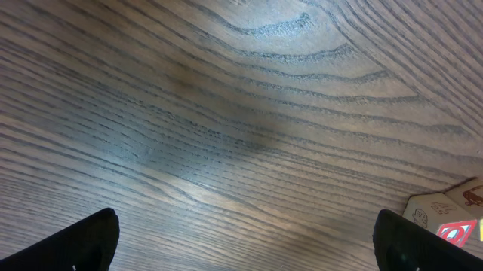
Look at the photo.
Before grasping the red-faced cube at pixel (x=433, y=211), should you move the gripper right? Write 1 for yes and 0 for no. 1
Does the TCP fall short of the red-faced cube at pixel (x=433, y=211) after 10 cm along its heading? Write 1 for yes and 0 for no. 0
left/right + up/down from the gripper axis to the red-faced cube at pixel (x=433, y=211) right: 14.7 cm and down: 6.1 cm
